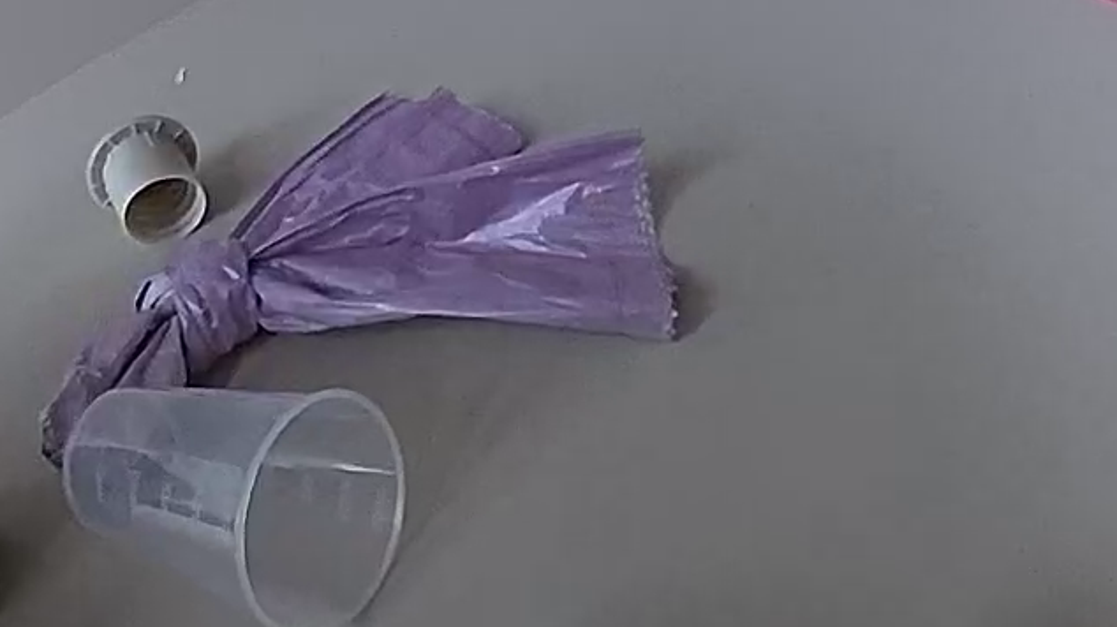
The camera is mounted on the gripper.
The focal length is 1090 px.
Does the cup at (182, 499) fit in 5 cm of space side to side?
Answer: yes
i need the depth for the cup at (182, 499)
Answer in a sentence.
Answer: In camera coordinates, the cup at (182, 499) has a depth of 7 in.
